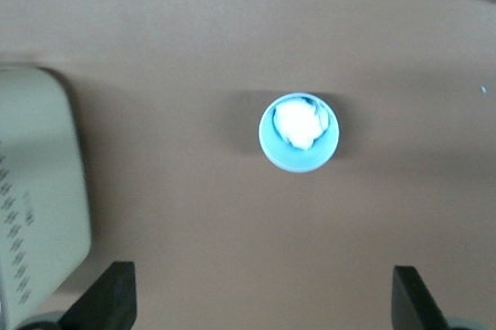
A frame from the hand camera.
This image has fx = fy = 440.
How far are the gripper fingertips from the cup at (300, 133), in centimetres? 31.3
